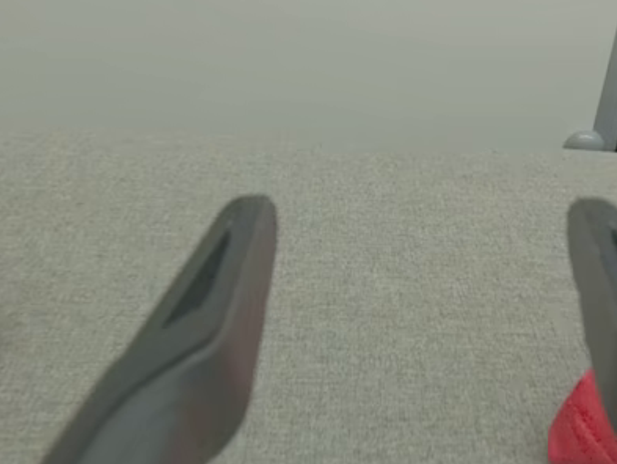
<question>Need depth of the spot at (x=107, y=294) from the camera. Measure in cm. Digits only.</question>
<answer>31.3</answer>
<question>So how far away from us is the spot at (x=357, y=33) in this picture? Measure in cm. Digits only.</question>
<answer>69.6</answer>
<question>Which one is more in the foreground, the spot at (x=512, y=27) or the spot at (x=313, y=183)?</question>
<answer>spot at (x=313, y=183)</answer>
